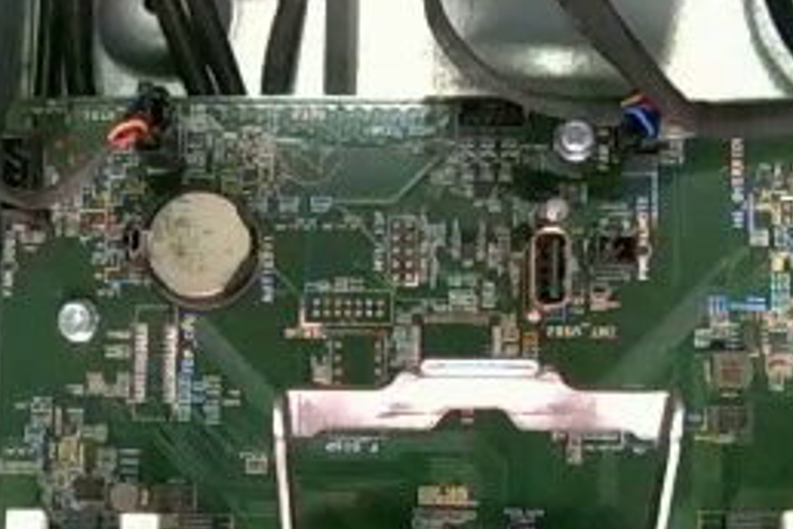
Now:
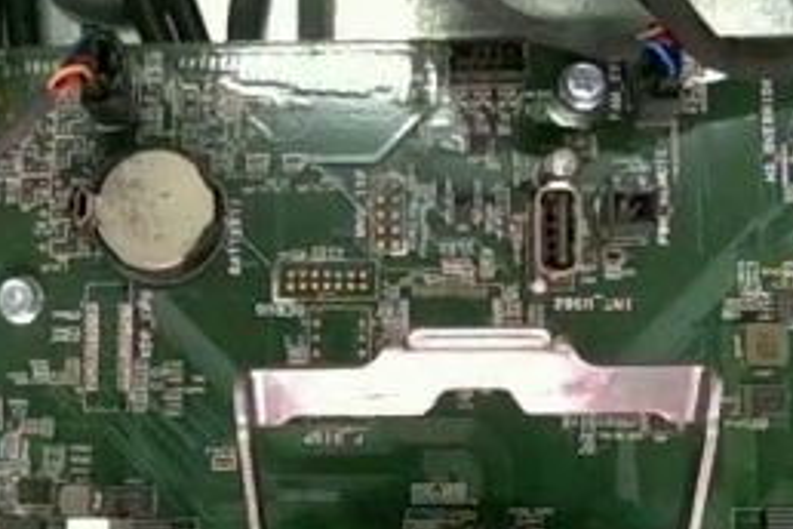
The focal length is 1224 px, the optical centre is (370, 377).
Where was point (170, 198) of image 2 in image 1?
[212, 234]
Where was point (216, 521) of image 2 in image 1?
[249, 517]
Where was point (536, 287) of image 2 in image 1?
[531, 317]
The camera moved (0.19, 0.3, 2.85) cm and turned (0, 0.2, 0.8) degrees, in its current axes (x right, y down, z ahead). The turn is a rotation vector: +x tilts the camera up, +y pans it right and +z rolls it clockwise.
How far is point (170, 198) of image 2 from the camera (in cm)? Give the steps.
Match in image 1: (212, 234)
Lens distortion: small
With the camera's turn undone = (212, 234) rotated by (0, -0.2, -0.8) degrees = (206, 236)
Parallax in y = 236 - 198 = 38 px
Pixels from centre = 236 - 377 = -141 px
Depth = (focal length · move down - pixels from centre · move ahead) / parallax = (1224 · 0.3 - (-141) · 2.85) / 38 = (367.2 - (-401.85)) / 38 = 769.05 / 38 = 20.2 cm
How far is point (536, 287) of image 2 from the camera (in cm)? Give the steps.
Match in image 1: (531, 317)
Lens distortion: small
With the camera's turn undone = (531, 317) rotated by (0, -0.2, -0.8) degrees = (526, 315)
Parallax in y = 315 - 287 = 28 px
Pixels from centre = 315 - 377 = -62 px
Depth = (focal length · move down - pixels from centre · move ahead) / parallax = (1224 · 0.3 - (-62) · 2.85) / 28 = (367.2 - (-176.7)) / 28 = 543.9 / 28 = 19.4 cm
